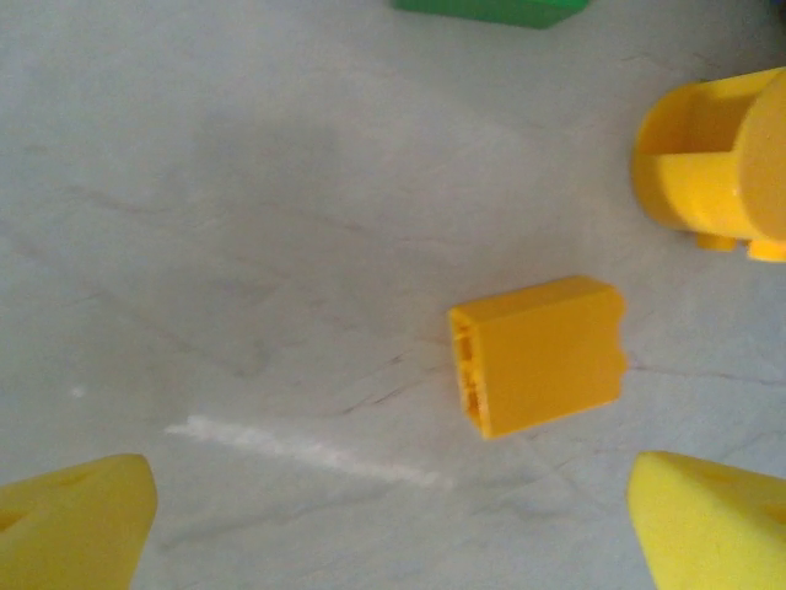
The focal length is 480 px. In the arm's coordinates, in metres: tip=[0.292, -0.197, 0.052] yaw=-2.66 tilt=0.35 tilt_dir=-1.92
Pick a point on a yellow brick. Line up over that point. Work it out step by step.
Yellow brick: pixel (540, 358)
Spot straight below the gripper: (354, 405)
Error right in the image ≈ 0.041 m
Error up in the image ≈ 0.014 m
Image right, in the arm's axes = (cos(yaw), sin(yaw)) = (cos(-2.66), sin(-2.66)) = (-0.886, -0.463)
Image up, in the arm's axes = (-sin(yaw), cos(yaw)) = (0.463, -0.886)
Move = error right × image right + error up × image up = 0.041 × (-0.886, -0.463) + 0.014 × (0.463, -0.886) = (-0.030, -0.031) m
New position = tip + move = (0.292, -0.197) + (-0.030, -0.031) = (0.262, -0.228) m
Distance to move = √((-0.030)² + (-0.031)²) = 0.043 m
Lined up before the move (within 0.02 m)? 0.043 ≥ 0.02, so no
